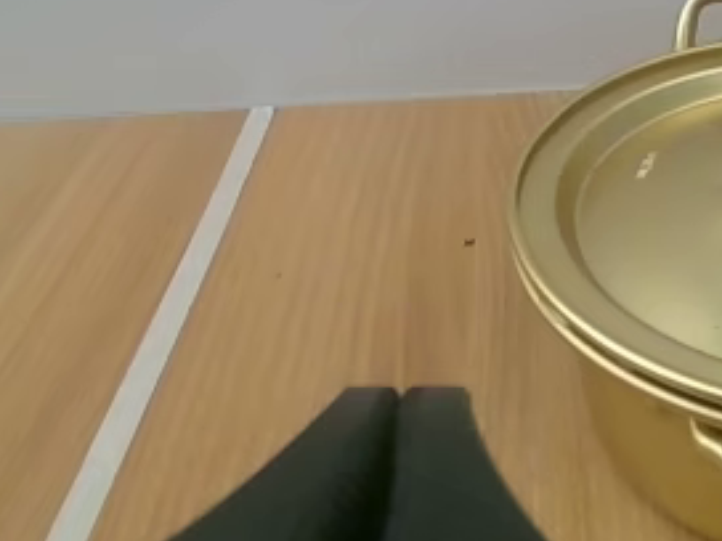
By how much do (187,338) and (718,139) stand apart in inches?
7.50

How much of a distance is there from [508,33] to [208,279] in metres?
0.174

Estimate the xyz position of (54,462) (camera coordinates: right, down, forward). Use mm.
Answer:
(-90, 56, 331)

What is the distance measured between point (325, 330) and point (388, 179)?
0.095 meters

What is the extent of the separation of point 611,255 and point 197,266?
0.193 m

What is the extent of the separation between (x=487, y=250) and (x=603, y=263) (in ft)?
0.425

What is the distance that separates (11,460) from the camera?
13.20 inches

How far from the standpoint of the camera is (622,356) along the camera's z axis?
0.732 feet

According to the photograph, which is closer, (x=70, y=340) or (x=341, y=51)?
(x=70, y=340)

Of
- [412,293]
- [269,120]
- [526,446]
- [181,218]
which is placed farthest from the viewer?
[269,120]

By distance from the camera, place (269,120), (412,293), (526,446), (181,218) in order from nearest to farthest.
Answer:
(526,446)
(412,293)
(181,218)
(269,120)

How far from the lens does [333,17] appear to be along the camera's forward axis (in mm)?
464

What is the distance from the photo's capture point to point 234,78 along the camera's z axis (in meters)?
0.493

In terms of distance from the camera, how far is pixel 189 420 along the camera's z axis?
0.335 metres

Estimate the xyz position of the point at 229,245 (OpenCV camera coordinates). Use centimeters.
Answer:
(-4.9, -1.0, 41.0)

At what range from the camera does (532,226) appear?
0.265 m

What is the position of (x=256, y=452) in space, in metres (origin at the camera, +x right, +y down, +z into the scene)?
(-0.030, 0.053, 0.320)

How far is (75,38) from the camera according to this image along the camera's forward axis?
49.3cm

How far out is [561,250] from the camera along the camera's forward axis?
0.254 meters

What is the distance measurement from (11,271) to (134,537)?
15.5cm

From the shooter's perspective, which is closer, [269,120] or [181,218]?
[181,218]

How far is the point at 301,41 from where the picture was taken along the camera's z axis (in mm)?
476
